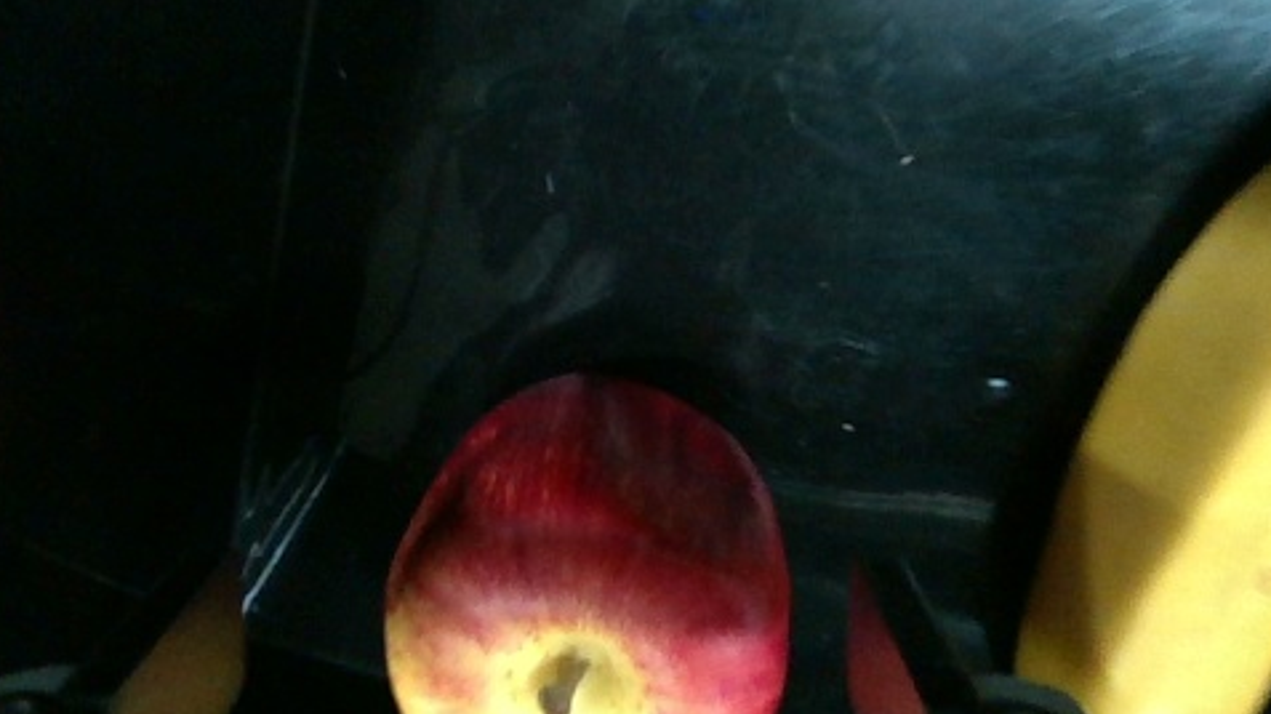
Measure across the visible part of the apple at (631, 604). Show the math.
Physical size ~ 6.6 cm
Edges: (385, 604), (790, 604)
Size in the image = 790 - 385 = 405 px
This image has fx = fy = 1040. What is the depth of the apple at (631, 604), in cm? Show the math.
Distance from the camera = focal length * physical size / size in the image = 1040 * 6.6 / 405 = 16.9 cm
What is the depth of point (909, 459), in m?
0.215
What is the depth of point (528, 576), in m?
0.157
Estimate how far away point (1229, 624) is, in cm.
17.3
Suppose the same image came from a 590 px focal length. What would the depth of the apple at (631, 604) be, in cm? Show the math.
Distance from the camera = focal length * physical size / size in the image = 590 * 6.6 / 405 = 9.6 cm
